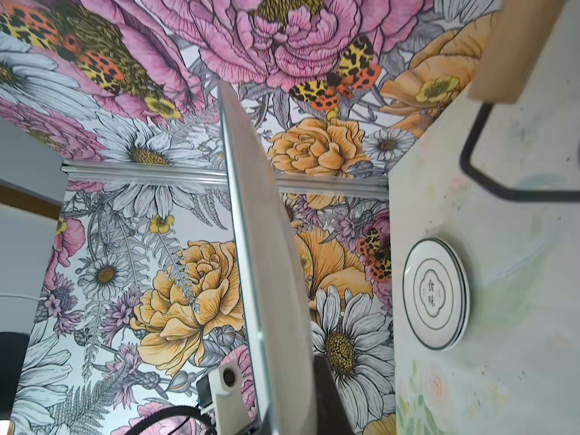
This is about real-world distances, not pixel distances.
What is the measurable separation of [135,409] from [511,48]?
2.813 feet

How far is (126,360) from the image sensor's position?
635 millimetres

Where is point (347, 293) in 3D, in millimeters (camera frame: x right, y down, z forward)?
(168, 207, 685)

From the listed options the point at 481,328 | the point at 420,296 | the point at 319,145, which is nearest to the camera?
the point at 481,328

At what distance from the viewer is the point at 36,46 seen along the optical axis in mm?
417

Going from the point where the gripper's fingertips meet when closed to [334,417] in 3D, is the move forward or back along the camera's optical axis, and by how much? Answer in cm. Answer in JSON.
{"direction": "back", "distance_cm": 3.4}

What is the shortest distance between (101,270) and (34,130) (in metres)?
0.35

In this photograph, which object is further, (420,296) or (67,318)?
(67,318)

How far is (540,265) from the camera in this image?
0.25 m

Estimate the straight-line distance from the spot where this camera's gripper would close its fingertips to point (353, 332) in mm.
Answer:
641

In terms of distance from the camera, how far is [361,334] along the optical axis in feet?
2.15

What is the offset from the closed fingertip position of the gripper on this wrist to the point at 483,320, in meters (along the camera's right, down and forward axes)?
(0.267, 0.081, 0.227)

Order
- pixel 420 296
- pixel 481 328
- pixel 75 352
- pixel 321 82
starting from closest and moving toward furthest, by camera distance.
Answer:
pixel 481 328 → pixel 321 82 → pixel 420 296 → pixel 75 352

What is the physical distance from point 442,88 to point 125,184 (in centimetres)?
83.2

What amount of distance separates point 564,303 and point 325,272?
0.51 metres

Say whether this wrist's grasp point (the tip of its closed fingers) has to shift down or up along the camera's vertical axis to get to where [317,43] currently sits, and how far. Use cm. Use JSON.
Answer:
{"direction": "up", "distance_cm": 28.7}

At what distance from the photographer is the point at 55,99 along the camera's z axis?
1.728ft

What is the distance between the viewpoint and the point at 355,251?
0.72 meters

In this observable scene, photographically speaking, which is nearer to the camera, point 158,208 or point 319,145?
point 319,145

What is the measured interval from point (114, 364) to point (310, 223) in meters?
0.62

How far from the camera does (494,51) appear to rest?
0.295 feet

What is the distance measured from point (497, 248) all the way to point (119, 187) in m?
0.91

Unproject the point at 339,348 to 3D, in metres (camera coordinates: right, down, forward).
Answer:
(0.139, 0.339, 0.645)

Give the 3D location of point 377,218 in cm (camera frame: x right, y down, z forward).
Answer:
(27.7, 0.7, 74.6)

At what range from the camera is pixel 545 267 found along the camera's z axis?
24.3cm

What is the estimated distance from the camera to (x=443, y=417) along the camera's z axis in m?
0.38

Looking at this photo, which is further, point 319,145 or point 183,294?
point 183,294
